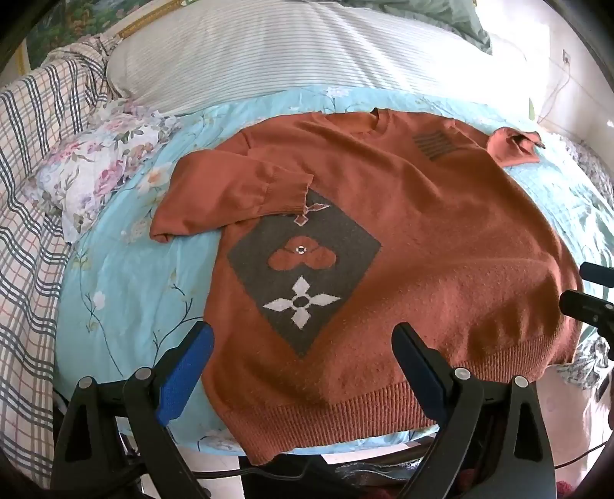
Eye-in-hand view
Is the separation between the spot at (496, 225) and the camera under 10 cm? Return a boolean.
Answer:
false
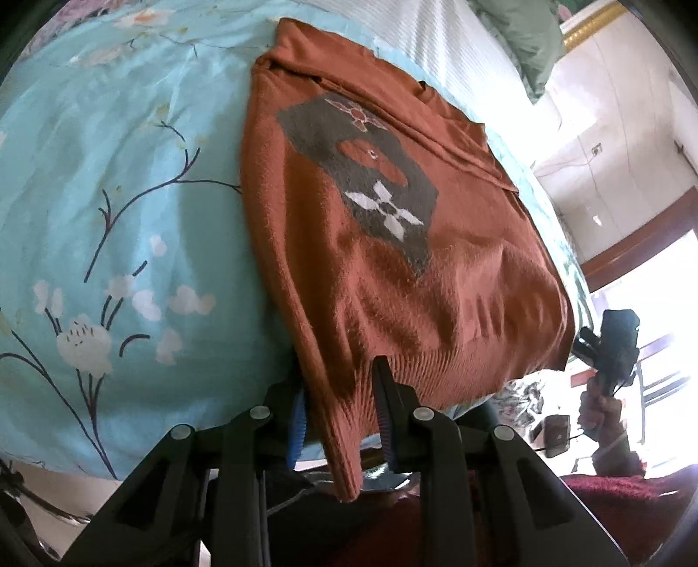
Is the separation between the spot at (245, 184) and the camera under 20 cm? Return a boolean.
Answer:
true
